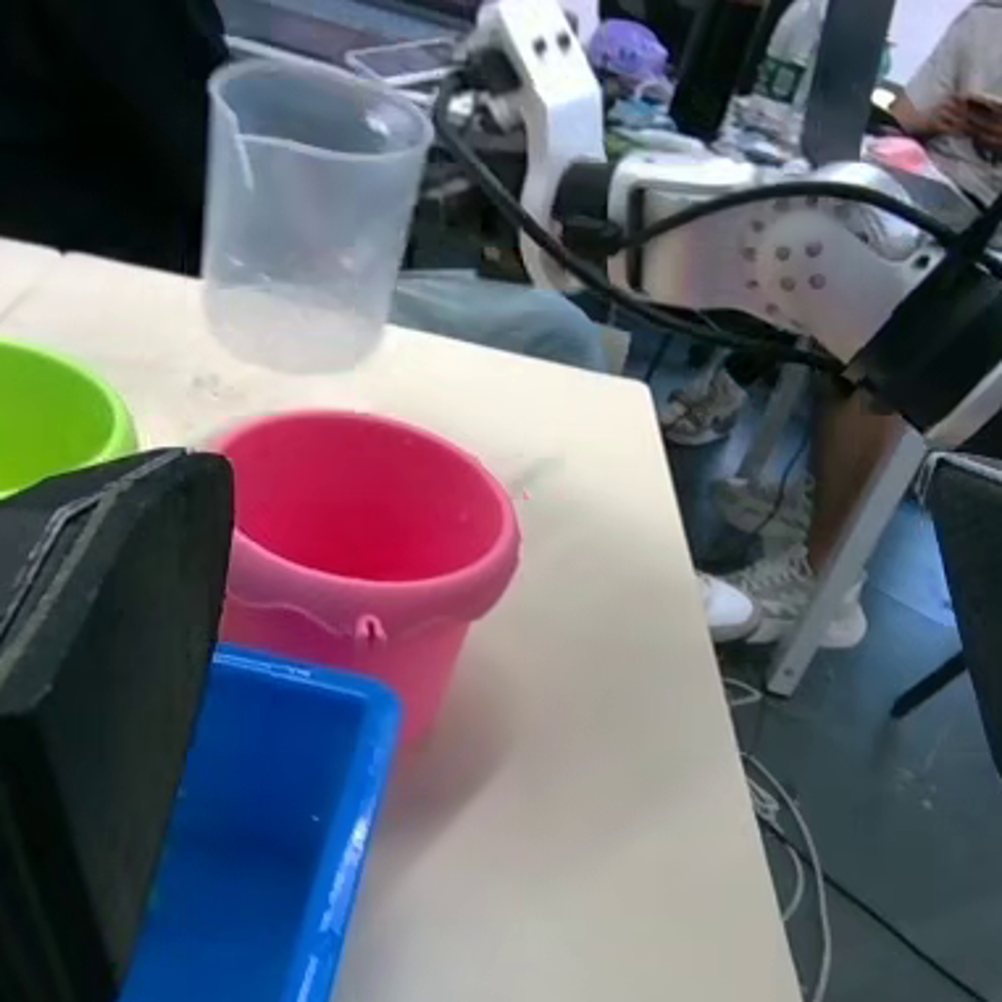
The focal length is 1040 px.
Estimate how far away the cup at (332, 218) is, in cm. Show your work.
Physical size ≈ 8.3 cm
Edge pixels: (207, 214), (409, 221)
Size in the image = √((409 - 207)² + (221 - 214)²) = 202 px
Distance from the camera = focal length · physical size / size in the image = 1040 · 8.3 / 202 = 42.7 cm
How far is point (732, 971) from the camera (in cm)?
33.4
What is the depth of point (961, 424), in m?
0.38
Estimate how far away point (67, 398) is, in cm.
35.2
